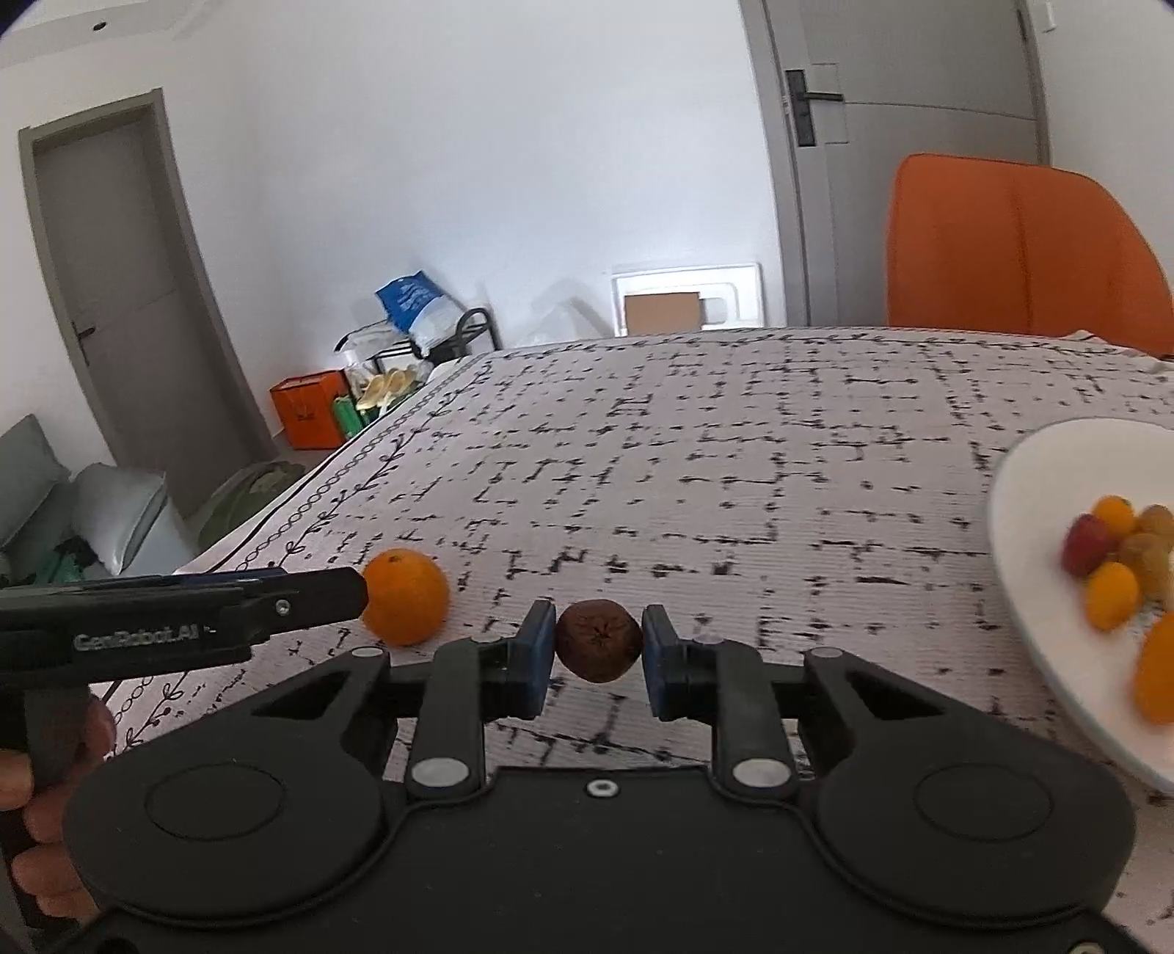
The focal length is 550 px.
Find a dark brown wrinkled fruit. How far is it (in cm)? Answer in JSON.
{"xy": [596, 634], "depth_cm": 12.3}
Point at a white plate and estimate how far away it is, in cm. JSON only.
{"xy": [1057, 472], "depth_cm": 17.8}
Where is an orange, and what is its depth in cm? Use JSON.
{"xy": [405, 610], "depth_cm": 20.6}
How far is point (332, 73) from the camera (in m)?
1.444
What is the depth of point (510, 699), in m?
0.091
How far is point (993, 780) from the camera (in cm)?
4.5
